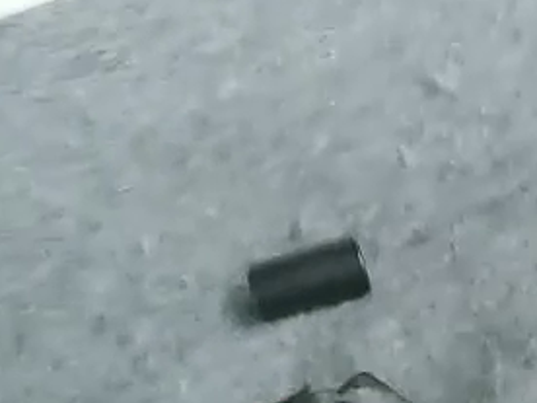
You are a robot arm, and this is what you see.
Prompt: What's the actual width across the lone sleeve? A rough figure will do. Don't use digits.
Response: two centimetres

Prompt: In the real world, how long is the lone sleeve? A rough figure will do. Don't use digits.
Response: three centimetres

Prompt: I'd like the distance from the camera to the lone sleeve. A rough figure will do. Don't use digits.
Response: twenty-six centimetres

